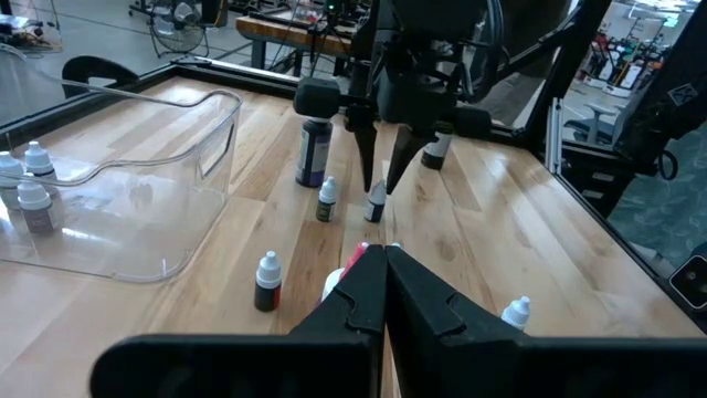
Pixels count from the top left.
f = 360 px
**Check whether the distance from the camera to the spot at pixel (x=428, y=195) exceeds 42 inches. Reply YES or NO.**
NO

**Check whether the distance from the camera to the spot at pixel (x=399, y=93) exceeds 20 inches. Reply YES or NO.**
NO

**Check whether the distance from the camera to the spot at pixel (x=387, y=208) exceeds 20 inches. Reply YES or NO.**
NO

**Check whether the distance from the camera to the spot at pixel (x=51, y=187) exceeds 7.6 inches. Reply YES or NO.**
YES

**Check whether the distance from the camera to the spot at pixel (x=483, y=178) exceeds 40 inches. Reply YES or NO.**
NO

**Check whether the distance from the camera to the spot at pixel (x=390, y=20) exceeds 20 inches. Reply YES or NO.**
NO

